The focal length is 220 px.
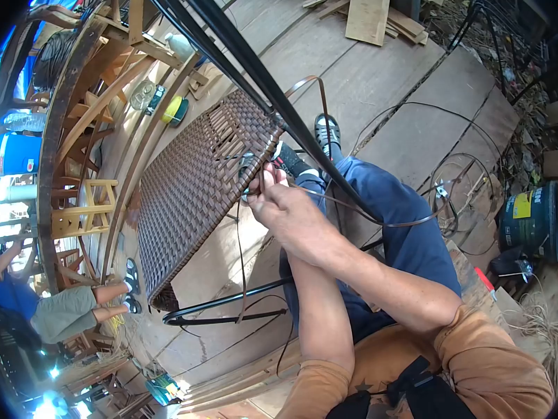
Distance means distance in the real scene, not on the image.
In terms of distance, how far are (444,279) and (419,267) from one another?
0.07 meters

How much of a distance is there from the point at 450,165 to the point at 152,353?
2.52 metres

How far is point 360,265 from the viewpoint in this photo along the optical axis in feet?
0.66

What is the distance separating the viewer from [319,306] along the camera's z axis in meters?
0.29

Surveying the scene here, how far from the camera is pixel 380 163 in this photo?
27.54 inches

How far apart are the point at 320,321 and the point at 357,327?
173 mm

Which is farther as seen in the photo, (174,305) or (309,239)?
(174,305)

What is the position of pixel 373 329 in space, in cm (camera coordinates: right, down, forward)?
(19.4, 24.7, 36.3)

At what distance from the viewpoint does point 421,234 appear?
13.51 inches

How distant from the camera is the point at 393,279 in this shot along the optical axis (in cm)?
20.2

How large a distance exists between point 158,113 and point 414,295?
1.10 m

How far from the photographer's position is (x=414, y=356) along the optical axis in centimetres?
22.3

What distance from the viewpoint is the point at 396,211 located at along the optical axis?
1.280 ft

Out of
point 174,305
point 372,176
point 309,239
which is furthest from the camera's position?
point 372,176

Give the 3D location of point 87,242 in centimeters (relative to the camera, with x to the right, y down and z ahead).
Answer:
(-216.6, 34.9, 166.6)

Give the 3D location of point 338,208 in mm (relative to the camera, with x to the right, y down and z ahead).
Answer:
(217, -3, 761)

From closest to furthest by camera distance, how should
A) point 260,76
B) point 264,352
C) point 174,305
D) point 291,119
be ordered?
point 260,76 → point 291,119 → point 174,305 → point 264,352

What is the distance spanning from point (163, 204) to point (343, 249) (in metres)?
0.35

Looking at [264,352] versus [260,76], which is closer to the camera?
[260,76]

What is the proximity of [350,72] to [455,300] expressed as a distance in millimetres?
858

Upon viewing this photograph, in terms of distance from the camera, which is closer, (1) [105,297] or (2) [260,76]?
(2) [260,76]

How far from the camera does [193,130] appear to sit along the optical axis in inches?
16.77

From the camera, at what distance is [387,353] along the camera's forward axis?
10.29 inches
